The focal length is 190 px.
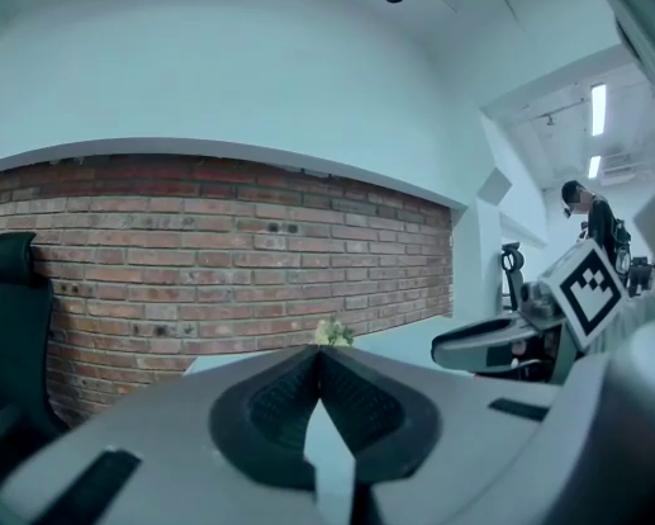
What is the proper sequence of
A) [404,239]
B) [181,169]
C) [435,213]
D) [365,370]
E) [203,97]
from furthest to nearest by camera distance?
[435,213] > [404,239] > [181,169] > [203,97] > [365,370]

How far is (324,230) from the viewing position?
0.739 metres

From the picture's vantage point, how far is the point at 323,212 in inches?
29.07

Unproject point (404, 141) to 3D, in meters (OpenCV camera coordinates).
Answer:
(0.366, -0.560, 0.762)

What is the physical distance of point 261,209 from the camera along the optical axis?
2.077 ft

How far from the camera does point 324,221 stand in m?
0.740

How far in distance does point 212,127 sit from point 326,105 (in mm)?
420

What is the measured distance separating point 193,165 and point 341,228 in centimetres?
60.6

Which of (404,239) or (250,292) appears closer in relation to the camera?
(250,292)

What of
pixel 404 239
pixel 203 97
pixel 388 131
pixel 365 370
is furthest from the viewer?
pixel 404 239

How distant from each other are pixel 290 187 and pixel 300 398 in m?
0.701

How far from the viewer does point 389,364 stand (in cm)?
8.6

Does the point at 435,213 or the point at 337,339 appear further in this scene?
the point at 435,213

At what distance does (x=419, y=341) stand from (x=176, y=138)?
1100 mm

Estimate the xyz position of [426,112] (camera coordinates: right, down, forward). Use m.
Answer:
(0.586, -0.864, 0.859)

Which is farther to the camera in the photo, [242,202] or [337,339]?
[242,202]

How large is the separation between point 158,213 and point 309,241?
1.761ft

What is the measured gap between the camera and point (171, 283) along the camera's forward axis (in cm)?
50.4

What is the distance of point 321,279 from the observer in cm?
73.1

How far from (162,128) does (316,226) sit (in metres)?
0.609

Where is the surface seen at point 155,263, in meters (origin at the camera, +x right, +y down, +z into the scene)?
(-0.547, 0.009, 0.481)

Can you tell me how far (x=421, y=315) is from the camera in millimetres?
987

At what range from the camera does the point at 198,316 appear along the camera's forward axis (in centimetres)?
53.9
